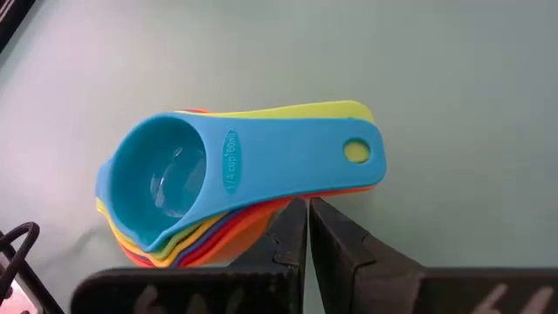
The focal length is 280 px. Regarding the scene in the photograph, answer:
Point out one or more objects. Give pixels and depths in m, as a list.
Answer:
- measuring cups (236, 187): 0.122 m

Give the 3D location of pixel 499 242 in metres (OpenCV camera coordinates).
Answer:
(0.108, 0.041, 0.138)

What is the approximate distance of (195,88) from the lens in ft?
0.762

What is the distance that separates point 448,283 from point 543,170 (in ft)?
0.498

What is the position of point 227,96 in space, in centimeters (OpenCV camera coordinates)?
(-4.2, -4.9, 21.9)

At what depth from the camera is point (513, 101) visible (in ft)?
0.497

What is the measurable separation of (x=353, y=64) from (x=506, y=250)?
0.135 meters

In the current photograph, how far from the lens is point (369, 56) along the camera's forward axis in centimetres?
18.7

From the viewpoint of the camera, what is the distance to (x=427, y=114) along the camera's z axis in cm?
16.5

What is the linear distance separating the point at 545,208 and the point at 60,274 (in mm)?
331

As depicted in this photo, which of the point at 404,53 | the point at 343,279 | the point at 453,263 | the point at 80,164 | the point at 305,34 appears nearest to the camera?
the point at 343,279

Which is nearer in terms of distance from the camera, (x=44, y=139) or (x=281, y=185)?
(x=281, y=185)

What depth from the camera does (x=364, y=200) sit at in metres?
0.165

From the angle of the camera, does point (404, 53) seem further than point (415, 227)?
Yes

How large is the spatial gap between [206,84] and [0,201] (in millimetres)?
248

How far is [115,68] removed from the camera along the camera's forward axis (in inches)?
10.88

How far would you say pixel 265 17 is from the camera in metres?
0.227

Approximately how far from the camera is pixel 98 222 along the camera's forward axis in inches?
9.05
